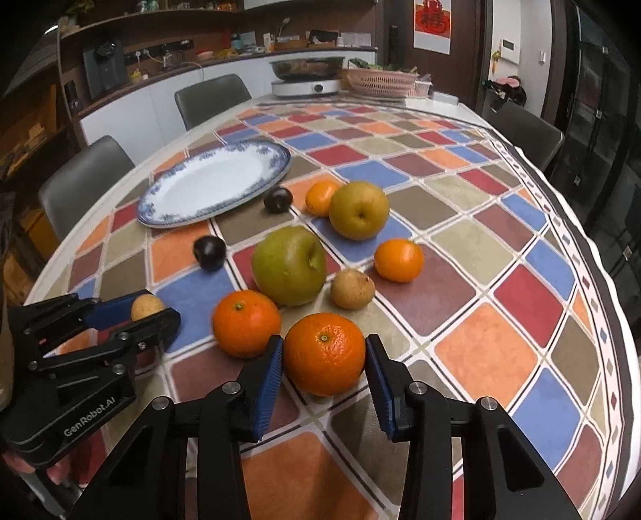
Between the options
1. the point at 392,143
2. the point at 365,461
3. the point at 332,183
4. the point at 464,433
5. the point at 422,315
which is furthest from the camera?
the point at 392,143

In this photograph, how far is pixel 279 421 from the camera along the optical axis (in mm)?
117

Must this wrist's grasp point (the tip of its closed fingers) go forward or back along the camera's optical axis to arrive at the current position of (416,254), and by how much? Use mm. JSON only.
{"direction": "forward", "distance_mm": 30}

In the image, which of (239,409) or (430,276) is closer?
(239,409)

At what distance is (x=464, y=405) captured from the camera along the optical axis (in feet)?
0.221

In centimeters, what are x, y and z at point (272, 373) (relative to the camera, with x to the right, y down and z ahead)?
(-2.0, 3.8, 8.9)

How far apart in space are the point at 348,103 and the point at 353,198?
599mm

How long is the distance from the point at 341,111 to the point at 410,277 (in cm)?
52.0

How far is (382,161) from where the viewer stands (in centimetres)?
30.4

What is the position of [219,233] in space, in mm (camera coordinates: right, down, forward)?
(-100, -40, 218)

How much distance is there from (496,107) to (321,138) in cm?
199.2

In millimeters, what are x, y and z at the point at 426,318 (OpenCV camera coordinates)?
(69, 29, 155)

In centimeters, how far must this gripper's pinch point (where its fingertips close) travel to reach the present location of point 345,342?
2.7

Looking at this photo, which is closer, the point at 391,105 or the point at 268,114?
the point at 268,114

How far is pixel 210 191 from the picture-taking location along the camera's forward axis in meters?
0.266

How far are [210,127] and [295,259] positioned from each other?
0.607m

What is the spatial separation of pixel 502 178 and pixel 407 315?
1.063 feet

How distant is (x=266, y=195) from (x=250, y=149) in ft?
0.560

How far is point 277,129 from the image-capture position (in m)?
0.420

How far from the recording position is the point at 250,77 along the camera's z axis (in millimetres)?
1305

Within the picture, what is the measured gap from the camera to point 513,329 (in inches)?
5.63

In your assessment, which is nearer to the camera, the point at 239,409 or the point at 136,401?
the point at 239,409

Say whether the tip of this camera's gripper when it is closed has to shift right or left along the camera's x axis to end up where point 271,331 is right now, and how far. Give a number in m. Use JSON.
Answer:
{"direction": "left", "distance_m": 0.030}

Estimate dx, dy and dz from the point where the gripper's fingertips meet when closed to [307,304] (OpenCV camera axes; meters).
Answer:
(-0.013, -0.017, 0.036)

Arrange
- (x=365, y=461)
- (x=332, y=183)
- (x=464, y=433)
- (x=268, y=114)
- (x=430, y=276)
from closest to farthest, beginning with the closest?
(x=464, y=433)
(x=365, y=461)
(x=430, y=276)
(x=332, y=183)
(x=268, y=114)

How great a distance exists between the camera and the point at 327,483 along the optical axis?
93 millimetres

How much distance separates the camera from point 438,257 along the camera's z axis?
0.623 ft
